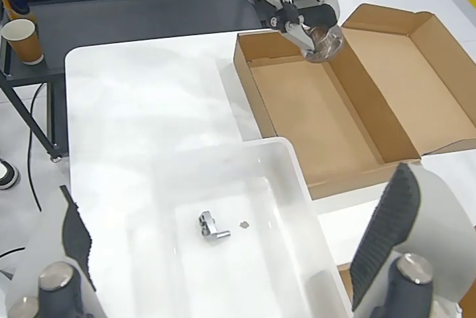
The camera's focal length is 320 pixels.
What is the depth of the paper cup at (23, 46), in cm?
69.9
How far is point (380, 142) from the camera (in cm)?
56.1
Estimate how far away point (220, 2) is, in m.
0.94
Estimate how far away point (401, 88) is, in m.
0.58
